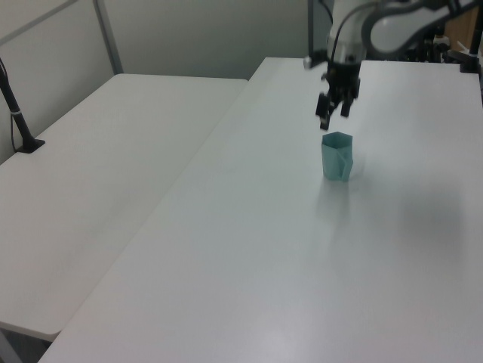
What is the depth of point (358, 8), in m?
0.95
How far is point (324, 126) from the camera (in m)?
1.12
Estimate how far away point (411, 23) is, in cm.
85.6
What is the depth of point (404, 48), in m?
0.89
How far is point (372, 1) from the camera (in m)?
0.95
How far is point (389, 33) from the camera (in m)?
0.87
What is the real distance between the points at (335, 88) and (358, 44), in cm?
11.4
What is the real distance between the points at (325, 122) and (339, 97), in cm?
6.7
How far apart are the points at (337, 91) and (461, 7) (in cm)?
32.2
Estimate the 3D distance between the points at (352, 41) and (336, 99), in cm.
14.7
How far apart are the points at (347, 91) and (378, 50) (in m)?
0.21
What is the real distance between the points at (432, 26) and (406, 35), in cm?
4.6
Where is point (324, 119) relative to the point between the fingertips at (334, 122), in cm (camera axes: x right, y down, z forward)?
-3.5, 0.1, -4.9
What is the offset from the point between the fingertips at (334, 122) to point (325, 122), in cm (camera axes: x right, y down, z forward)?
-3.2, 0.7, -5.1
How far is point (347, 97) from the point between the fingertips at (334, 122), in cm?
6.7
